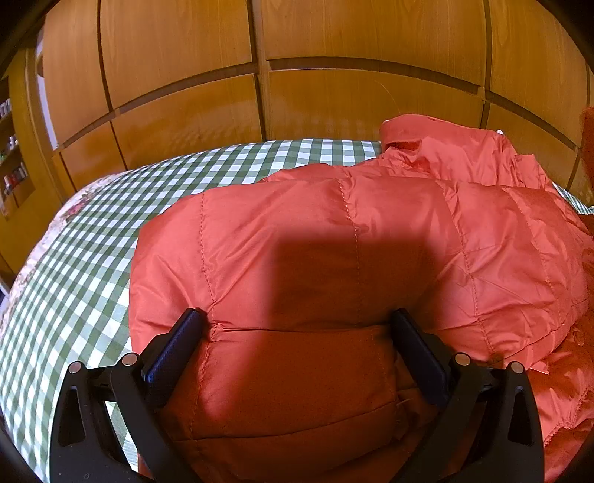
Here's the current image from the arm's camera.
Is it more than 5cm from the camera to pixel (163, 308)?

yep

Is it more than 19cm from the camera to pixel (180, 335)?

nope

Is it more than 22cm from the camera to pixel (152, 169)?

yep

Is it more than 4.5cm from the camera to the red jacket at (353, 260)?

yep

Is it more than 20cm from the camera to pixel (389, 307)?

nope

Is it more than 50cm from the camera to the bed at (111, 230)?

nope

